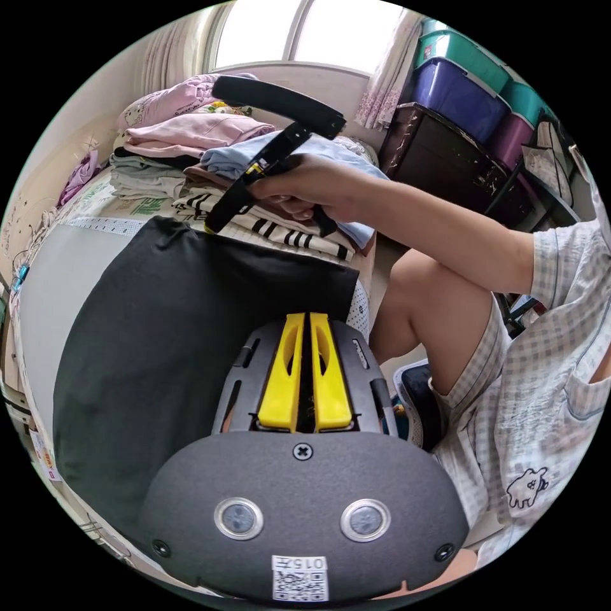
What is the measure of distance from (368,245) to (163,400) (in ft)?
1.186

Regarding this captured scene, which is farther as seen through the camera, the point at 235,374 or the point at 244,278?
the point at 244,278

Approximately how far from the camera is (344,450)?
0.044 m

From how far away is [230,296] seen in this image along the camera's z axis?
19.1 cm

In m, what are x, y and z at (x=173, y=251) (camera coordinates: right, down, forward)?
(-0.190, -0.085, 0.201)

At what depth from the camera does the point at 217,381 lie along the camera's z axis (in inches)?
5.77

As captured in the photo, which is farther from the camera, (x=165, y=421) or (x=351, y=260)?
(x=351, y=260)

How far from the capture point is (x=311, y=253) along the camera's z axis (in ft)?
0.888

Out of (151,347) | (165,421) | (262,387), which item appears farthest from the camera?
(151,347)

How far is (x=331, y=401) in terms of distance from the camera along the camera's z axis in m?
0.066

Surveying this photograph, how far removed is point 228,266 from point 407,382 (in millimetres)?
561

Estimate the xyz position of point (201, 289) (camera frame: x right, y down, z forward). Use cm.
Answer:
(-12.4, -2.5, 18.6)

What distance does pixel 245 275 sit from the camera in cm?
20.7

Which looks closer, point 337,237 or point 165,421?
point 165,421

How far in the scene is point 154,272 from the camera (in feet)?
0.592

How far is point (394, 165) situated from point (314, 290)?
859 mm

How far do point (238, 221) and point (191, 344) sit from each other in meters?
0.222

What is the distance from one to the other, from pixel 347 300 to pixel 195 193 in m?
0.362

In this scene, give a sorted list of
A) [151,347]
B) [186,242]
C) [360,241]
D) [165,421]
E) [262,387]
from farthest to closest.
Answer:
[360,241] > [186,242] > [151,347] > [165,421] > [262,387]

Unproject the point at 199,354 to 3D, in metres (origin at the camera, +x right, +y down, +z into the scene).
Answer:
(-0.108, 0.043, 0.155)

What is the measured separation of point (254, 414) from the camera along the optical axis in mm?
61

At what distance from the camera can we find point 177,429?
0.386 feet

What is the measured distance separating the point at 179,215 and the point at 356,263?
1.180 feet
